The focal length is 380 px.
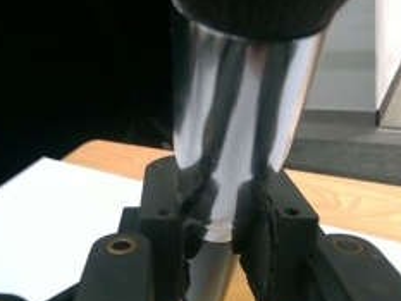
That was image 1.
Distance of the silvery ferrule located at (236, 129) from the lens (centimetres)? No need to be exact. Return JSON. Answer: {"result_cm": 7}
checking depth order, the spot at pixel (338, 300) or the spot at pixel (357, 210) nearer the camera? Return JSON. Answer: {"result": "spot at pixel (338, 300)"}
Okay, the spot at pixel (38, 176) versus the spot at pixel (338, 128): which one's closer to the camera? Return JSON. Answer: {"result": "spot at pixel (38, 176)"}
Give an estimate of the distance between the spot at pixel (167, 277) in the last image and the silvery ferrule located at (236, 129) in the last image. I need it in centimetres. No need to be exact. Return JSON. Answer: {"result_cm": 4}
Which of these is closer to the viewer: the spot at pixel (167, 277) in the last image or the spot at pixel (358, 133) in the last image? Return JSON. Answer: {"result": "spot at pixel (167, 277) in the last image"}
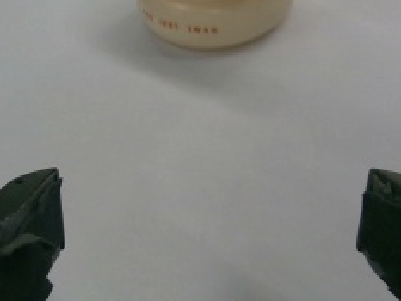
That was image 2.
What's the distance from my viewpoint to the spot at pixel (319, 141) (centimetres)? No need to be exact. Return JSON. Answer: {"result_cm": 19}
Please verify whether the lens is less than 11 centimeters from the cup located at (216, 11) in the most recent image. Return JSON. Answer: {"result": false}
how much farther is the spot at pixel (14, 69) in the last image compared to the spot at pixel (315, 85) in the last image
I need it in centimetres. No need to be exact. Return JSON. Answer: {"result_cm": 4}
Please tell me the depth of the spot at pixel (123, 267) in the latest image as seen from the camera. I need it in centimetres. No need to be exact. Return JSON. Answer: {"result_cm": 16}
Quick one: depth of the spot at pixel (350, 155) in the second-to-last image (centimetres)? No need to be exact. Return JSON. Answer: {"result_cm": 152}
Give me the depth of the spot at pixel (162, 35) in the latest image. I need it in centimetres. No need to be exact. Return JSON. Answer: {"result_cm": 24}
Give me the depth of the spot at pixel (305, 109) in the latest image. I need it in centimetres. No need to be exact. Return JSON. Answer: {"result_cm": 20}
